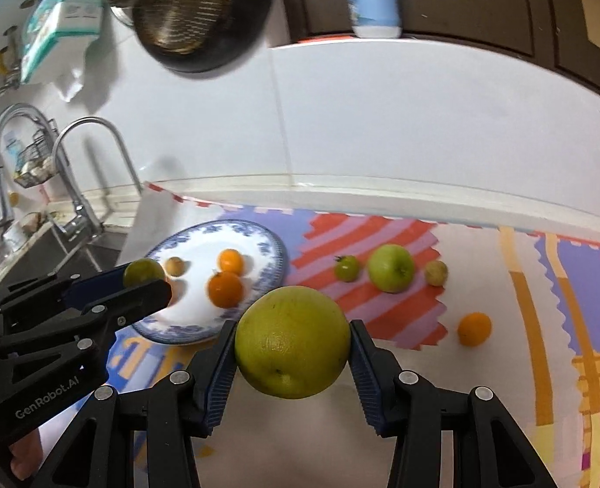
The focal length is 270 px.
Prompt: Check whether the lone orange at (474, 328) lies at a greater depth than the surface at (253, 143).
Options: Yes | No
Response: No

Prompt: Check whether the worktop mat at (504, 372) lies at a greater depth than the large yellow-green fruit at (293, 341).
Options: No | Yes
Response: Yes

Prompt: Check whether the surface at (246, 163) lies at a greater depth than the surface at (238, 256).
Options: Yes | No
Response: Yes

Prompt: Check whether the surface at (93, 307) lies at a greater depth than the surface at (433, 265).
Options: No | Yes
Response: No

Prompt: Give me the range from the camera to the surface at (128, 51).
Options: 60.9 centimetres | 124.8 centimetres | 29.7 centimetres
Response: 29.7 centimetres

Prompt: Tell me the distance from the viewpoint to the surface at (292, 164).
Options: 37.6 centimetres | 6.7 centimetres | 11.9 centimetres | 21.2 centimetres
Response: 37.6 centimetres

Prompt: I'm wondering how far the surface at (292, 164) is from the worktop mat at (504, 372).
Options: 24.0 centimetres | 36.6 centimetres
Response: 36.6 centimetres

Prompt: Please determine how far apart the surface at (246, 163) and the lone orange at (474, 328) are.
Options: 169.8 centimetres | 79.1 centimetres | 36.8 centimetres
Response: 36.8 centimetres

